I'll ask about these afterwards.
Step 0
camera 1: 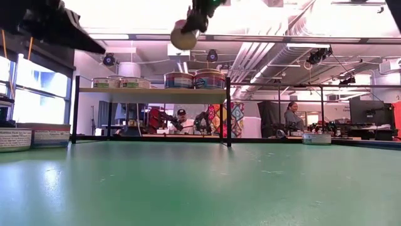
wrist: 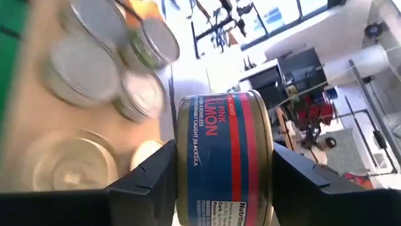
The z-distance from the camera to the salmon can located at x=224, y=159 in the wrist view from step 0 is 0.1 metres.
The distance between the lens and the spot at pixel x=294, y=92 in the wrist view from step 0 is 3.2 metres.
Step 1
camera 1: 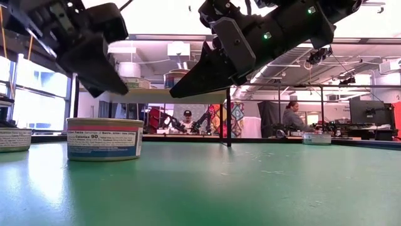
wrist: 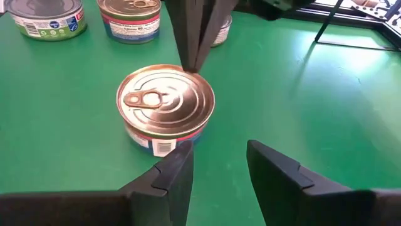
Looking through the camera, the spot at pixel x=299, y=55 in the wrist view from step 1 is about 0.4 metres away.
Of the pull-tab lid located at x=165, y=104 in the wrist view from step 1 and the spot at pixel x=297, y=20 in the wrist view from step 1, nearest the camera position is the pull-tab lid located at x=165, y=104 in the wrist view from step 1.
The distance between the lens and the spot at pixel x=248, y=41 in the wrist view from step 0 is 4.8 metres.
